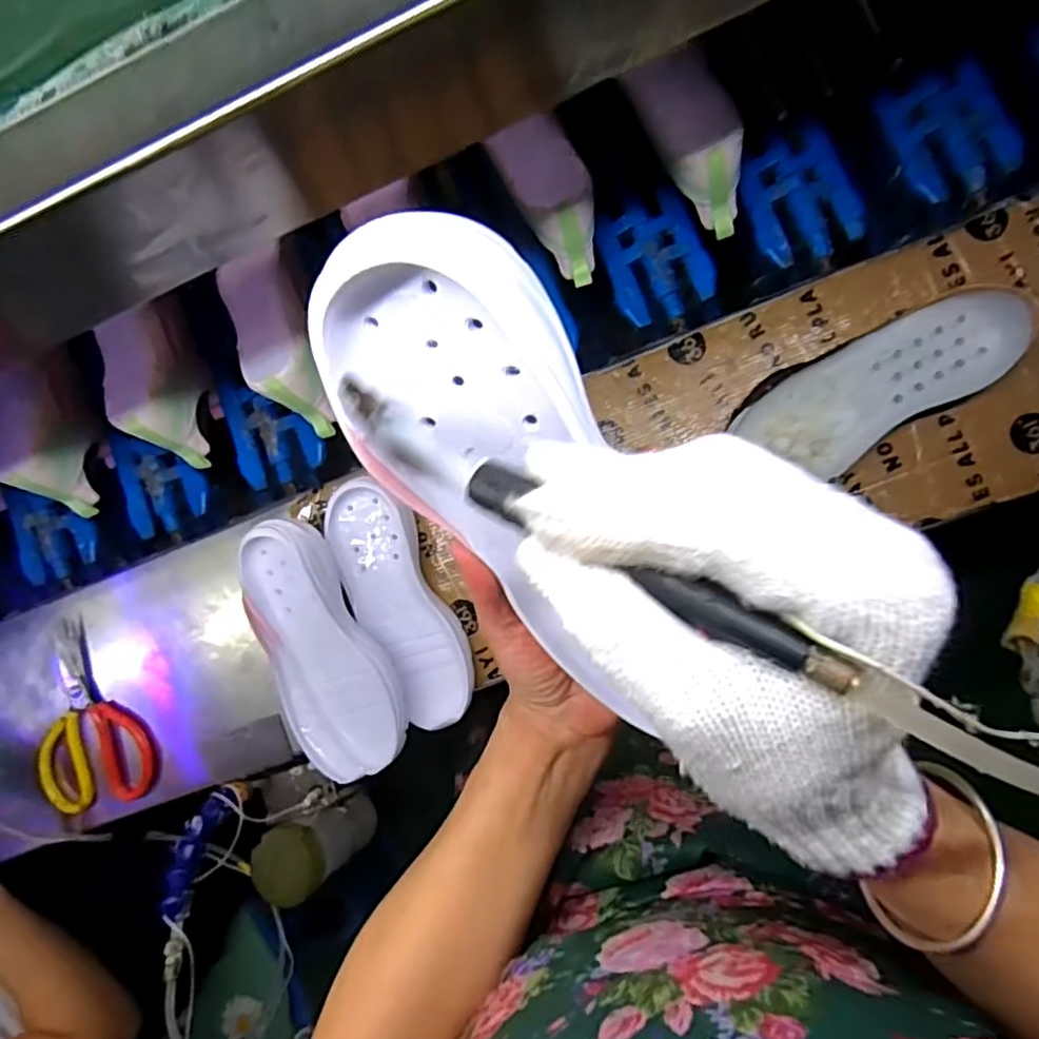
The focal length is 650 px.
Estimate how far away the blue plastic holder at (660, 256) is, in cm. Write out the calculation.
Opposite edges: (629, 201), (677, 324)
True size ≈ 12.3 cm
Size in the image = √((677 - 629)² + (324 - 201)²) = 132 px
Distance from the camera = focal length × true size / size in the image = 650 × 12.3 / 132 = 60.6 cm
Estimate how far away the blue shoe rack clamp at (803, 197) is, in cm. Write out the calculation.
Opposite edges: (768, 145), (830, 260)
True size ≈ 11.7 cm
Size in the image = √((830 - 768)² + (260 - 145)²) = 131 px
Distance from the camera = focal length × true size / size in the image = 650 × 11.7 / 131 = 58.1 cm
